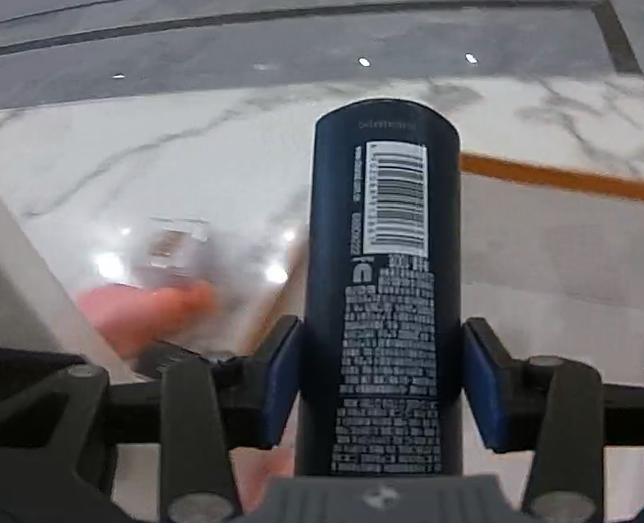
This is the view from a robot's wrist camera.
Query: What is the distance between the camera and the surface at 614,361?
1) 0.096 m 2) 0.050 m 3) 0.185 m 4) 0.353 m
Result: 4) 0.353 m
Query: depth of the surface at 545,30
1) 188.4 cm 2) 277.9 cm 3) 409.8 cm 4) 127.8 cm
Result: 4) 127.8 cm
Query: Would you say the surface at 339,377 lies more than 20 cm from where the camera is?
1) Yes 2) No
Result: 2) No
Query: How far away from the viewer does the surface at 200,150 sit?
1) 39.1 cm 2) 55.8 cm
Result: 2) 55.8 cm
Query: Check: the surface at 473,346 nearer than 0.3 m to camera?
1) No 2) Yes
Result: 2) Yes
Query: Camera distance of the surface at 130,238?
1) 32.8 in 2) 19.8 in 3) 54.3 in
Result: 2) 19.8 in
